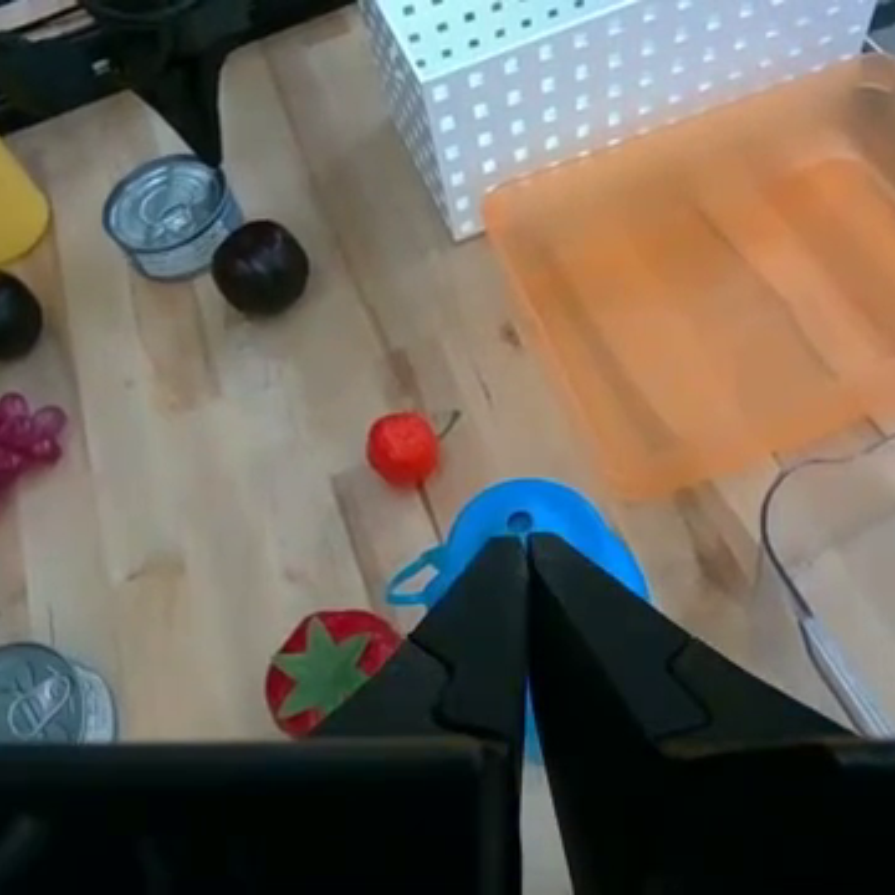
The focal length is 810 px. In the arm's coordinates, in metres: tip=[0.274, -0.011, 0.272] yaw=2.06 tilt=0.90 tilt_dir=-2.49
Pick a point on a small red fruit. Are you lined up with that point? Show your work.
Small red fruit: at (341, 645)
Spot straight below the gripper: (614, 807)
Gap right in the image ≈ -0.106 m
Gap up in the image ≈ 0.059 m
Image right, in the arm's axes = (cos(yaw), sin(yaw)) = (cos(2.06), sin(2.06)) = (-0.470, 0.883)
Image up, in the arm's axes = (-sin(yaw), cos(yaw)) = (-0.883, -0.470)
Move = gap right * image right + gap up * image up = -0.106 * (-0.470, 0.883) + 0.059 * (-0.883, -0.470) = (-0.002, -0.121) m
Goal = tip + move = (0.274, -0.011) + (-0.002, -0.121) = (0.272, -0.132) m
Distance to move = sqrt((-0.002)^2 + (-0.121)^2) = 0.121 m
Lined up (within 0.02 m)? 0.121 >= 0.02, so no
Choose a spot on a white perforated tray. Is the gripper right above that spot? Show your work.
White perforated tray: at (523, 78)
Spot straight below the gripper: (614, 807)
Gap right in the image ≈ -0.014 m
Gap up in the image ≈ 0.346 m
Image right, in the arm's axes = (cos(yaw), sin(yaw)) = (cos(2.06), sin(2.06)) = (-0.470, 0.883)
Image up, in the arm's axes = (-sin(yaw), cos(yaw)) = (-0.883, -0.470)
Move = gap right * image right + gap up * image up = -0.014 * (-0.470, 0.883) + 0.346 * (-0.883, -0.470) = (-0.299, -0.175) m
Goal = tip + move = (0.274, -0.011) + (-0.299, -0.175) = (-0.025, -0.186) m
Distance to move = sqrt((-0.299)^2 + (-0.175)^2) = 0.346 m
Lined up (within 0.02 m)? 0.346 >= 0.02, so no
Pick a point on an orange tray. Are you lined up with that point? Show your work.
Orange tray: at (789, 264)
Spot straight below the gripper: (614, 807)
Gap right in the image ≈ 0.125 m
Gap up in the image ≈ 0.289 m
Image right, in the arm's axes = (cos(yaw), sin(yaw)) = (cos(2.06), sin(2.06)) = (-0.470, 0.883)
Image up, in the arm's axes = (-sin(yaw), cos(yaw)) = (-0.883, -0.470)
Move = gap right * image right + gap up * image up = 0.125 * (-0.470, 0.883) + 0.289 * (-0.883, -0.470) = (-0.314, -0.025) m
Goal = tip + move = (0.274, -0.011) + (-0.314, -0.025) = (-0.040, -0.036) m
Distance to move = sqrt((-0.314)^2 + (-0.025)^2) = 0.315 m
Lined up (within 0.02 m)? 0.315 >= 0.02, so no
